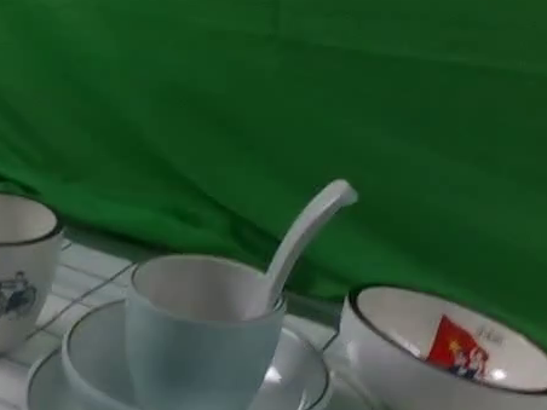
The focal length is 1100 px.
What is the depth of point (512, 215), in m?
0.635
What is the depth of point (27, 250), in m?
0.562
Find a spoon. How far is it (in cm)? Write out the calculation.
Position in the image: (338, 194)
Endpoints: (263, 289), (346, 182)
Size in pixels = √((346 − 263)² + (289 − 182)²) = 135 px
True size ≈ 6.4 cm
Depth = focal length × true size ÷ size in pixels = 1100 × 6.4 ÷ 135 = 52.1 cm
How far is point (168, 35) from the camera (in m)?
0.720
